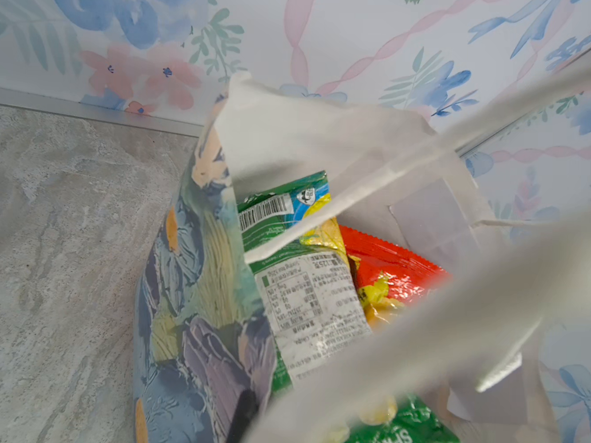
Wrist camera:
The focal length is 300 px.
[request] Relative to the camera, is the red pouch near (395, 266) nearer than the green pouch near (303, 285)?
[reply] no
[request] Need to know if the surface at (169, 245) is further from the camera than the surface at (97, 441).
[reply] no
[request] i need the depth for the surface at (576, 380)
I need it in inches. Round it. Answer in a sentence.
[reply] From the lens, the surface at (576, 380) is about 27 inches away.
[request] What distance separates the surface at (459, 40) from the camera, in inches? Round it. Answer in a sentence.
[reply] Along the camera's viewing axis, the surface at (459, 40) is 21 inches out.
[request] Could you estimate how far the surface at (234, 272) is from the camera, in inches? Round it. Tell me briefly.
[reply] The camera depth at the surface at (234, 272) is 4 inches.
